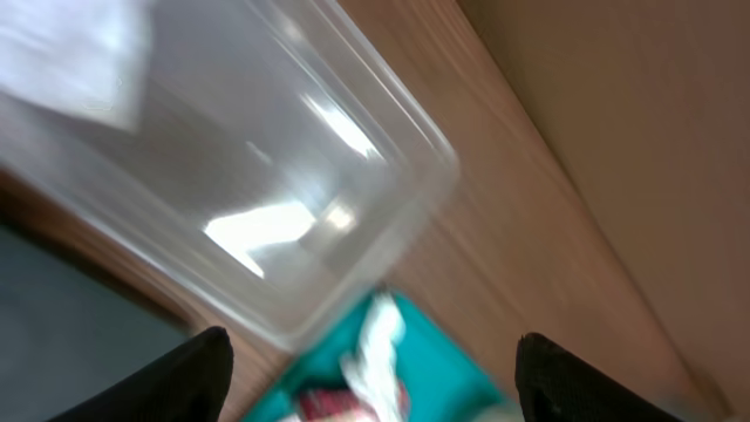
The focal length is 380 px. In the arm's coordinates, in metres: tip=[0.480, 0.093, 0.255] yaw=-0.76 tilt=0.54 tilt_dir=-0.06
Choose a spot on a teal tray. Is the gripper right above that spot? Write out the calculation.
Teal tray: pixel (451, 388)
Going straight down, the gripper lands at: (250, 216)
Gap right in the image ≈ 0.215 m
Gap up in the image ≈ -0.209 m
Image right, in the arm's axes = (cos(yaw), sin(yaw)) = (cos(-0.76), sin(-0.76)) = (0.725, -0.689)
Image up, in the arm's axes = (-sin(yaw), cos(yaw)) = (0.689, 0.725)
Move = gap right · image right + gap up · image up = 0.215 · (0.725, -0.689) + (-0.209) · (0.689, 0.725) = (0.012, -0.300) m
Target = tip + move = (0.480, 0.093) + (0.012, -0.300) = (0.492, -0.207) m
Length of the move = √(0.012² + (-0.300)²) = 0.300 m
Lined up (within 0.02 m)? 0.300 ≥ 0.02, so no
